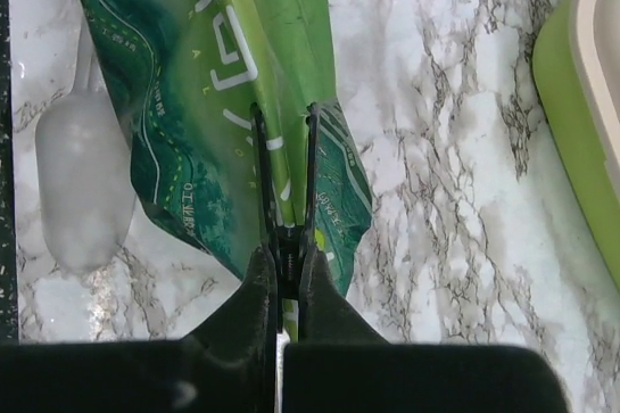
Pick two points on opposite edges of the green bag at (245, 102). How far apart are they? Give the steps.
Real size: about 10.9 cm
Opposite edges: (123, 126), (335, 85)
Size in the image = sqrt((335 - 123)^2 + (126 - 85)^2) = 216 px
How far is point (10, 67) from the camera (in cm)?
28.9
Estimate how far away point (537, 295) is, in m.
0.376
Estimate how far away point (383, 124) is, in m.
0.344
